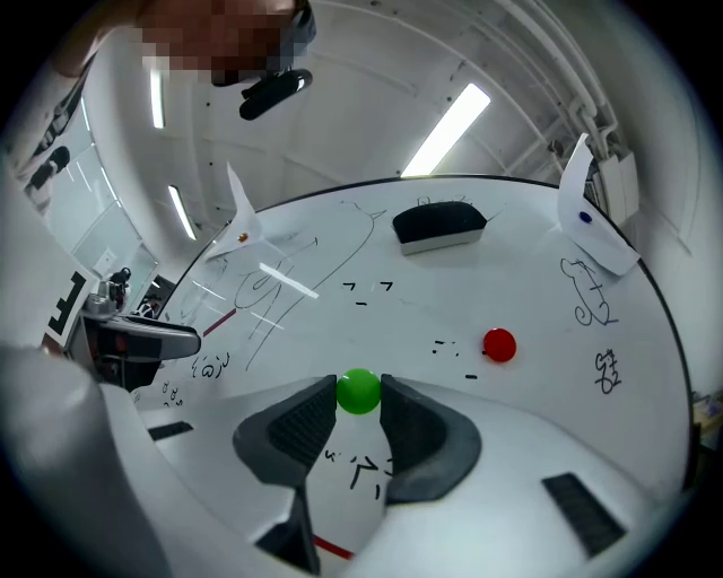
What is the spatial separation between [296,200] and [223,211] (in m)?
3.920

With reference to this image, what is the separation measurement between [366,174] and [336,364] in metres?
2.537

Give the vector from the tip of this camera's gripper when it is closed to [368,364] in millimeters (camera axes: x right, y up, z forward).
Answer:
(14, -12, 38)

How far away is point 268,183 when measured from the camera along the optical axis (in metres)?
2.314

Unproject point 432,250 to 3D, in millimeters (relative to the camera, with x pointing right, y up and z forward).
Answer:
(91, 53, 205)

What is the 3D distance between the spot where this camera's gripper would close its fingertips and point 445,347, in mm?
86

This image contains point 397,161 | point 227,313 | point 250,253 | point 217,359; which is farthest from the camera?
point 397,161

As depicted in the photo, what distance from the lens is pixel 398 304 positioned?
17.2 centimetres

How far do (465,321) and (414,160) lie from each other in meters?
1.485

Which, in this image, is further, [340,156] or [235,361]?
[340,156]

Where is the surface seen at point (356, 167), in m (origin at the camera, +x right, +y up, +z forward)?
(-0.062, 1.674, 2.011)

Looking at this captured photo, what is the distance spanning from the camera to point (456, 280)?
0.560 ft

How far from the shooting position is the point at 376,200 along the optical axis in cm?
32.2

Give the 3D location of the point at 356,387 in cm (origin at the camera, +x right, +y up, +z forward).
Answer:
(-0.3, -6.3, 10.2)

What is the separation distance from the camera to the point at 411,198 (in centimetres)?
29.7

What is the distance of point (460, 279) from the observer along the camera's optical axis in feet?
0.560

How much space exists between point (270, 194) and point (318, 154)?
1.142 m

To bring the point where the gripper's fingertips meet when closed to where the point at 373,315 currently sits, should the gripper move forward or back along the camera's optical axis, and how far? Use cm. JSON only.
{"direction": "forward", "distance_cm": 6.5}

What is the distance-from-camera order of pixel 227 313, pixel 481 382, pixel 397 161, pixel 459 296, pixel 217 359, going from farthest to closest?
1. pixel 397 161
2. pixel 227 313
3. pixel 217 359
4. pixel 459 296
5. pixel 481 382

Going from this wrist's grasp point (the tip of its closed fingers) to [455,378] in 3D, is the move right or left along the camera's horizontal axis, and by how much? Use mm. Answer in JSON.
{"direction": "right", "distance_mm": 83}

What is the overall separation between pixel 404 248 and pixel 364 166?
2.406m

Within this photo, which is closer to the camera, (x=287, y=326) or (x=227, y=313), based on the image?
(x=287, y=326)

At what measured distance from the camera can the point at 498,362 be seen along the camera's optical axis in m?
0.114

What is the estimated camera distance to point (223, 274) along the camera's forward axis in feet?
1.026

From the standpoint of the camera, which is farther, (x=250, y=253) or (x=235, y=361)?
(x=250, y=253)

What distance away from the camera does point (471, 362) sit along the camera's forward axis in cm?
12.1

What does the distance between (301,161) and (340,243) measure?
2634 mm
